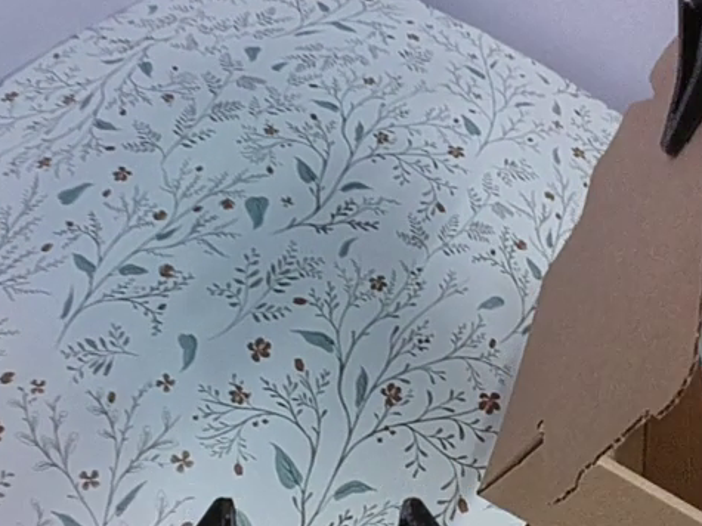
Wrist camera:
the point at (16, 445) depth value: 266 millimeters.
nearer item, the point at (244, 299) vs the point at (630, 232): The point at (630, 232).
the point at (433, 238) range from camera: 419 millimeters.
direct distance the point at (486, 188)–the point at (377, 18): 299 millimeters.
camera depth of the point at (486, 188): 464 millimeters.
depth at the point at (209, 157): 425 millimeters.
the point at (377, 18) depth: 605 millimeters.
